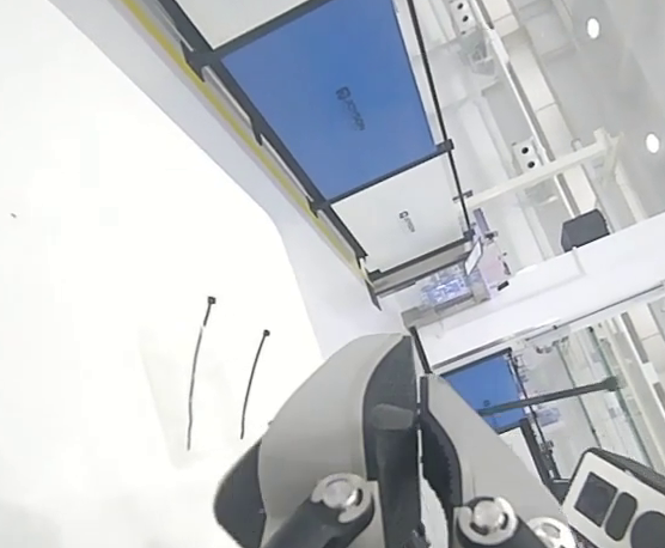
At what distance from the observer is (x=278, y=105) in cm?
235.6

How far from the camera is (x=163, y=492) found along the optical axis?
0.315 m

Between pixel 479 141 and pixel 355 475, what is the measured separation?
4852mm

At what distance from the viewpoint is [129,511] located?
0.936ft

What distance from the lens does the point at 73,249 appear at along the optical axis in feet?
1.107

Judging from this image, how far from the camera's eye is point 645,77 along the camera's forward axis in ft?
12.551

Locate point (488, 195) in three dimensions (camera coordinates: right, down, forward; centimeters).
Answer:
(134.4, -62.1, 440.4)

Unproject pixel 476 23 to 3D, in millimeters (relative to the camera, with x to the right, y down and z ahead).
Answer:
(1290, -2093, 4736)

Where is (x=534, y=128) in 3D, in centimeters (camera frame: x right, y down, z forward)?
(179.3, -122.4, 460.9)

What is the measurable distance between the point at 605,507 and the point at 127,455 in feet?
0.816

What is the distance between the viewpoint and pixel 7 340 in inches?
10.46

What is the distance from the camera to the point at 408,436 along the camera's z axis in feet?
0.360

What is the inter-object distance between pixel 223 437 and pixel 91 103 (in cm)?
25.7

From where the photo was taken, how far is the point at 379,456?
0.098m

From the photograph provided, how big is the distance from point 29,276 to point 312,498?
0.257 metres

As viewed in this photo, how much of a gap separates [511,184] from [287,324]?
13.595 feet

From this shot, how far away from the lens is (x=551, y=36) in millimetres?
4692
